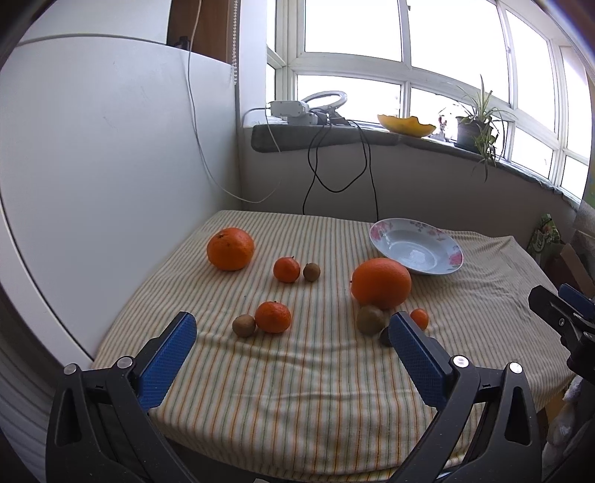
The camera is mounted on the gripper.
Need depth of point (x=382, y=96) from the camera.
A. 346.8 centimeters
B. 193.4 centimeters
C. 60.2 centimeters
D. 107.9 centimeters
D.
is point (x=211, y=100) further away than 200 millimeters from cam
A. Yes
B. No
A.
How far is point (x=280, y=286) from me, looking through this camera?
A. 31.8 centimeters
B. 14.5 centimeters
A.
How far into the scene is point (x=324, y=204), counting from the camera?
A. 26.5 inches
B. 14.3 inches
A.
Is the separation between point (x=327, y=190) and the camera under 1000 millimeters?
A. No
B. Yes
B.
